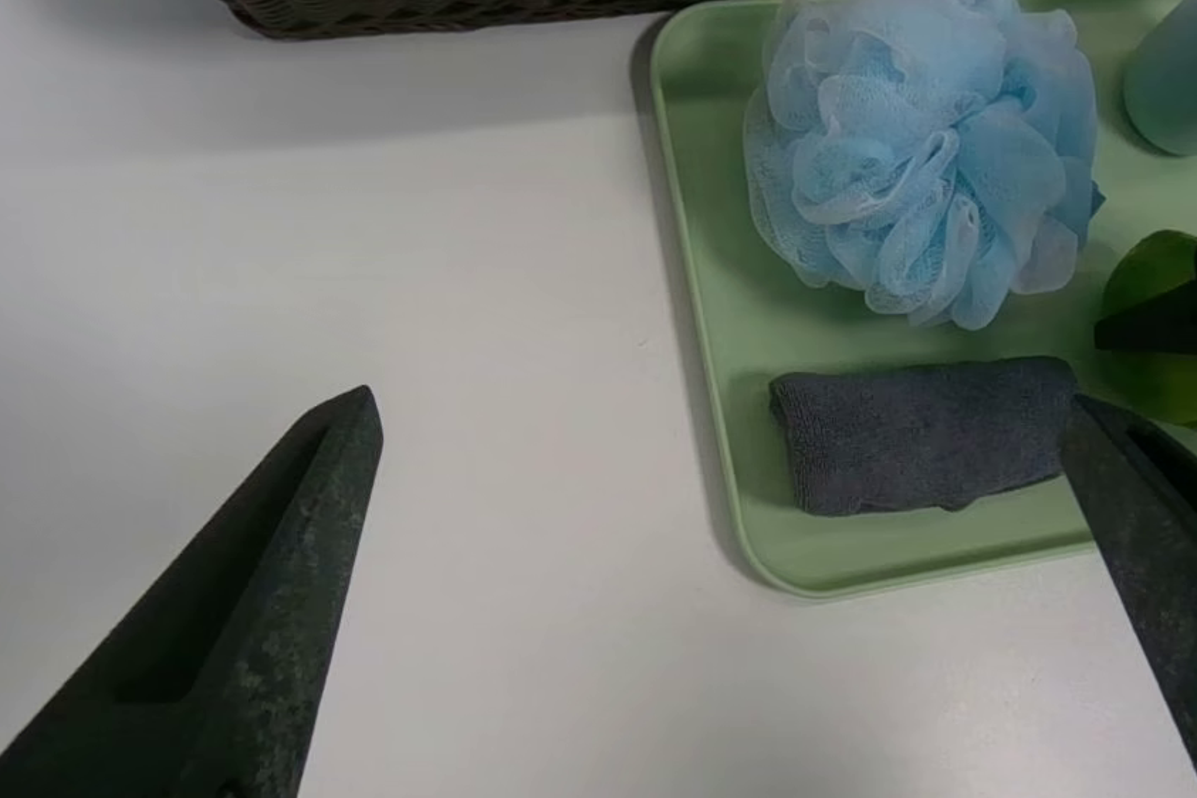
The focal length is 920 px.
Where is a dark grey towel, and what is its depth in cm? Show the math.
Pixel: (932, 435)
Edges: (922, 368), (931, 506)
Size in pixels = √((931 − 922)² + (506 − 368)²) = 138 px
Physical size ≈ 5.5 cm
Distance from the camera = focal length × physical size / size in pixels = 920 × 5.5 / 138 = 36.7 cm
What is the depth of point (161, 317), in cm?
36.1
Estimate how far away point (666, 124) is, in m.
0.40
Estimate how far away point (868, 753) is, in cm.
37.1
